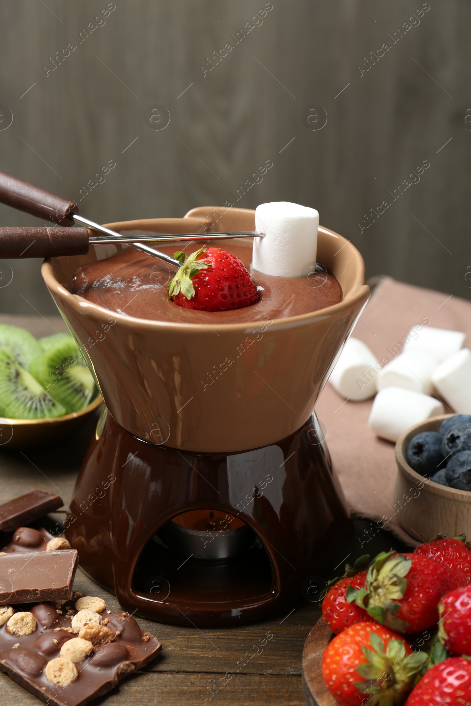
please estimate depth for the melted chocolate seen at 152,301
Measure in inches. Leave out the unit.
13.3
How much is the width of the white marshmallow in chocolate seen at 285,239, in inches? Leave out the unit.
0.9
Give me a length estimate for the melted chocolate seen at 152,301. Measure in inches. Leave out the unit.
3.7
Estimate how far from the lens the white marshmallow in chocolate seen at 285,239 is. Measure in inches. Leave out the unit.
14.1
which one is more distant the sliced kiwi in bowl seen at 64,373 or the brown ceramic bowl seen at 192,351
sliced kiwi in bowl
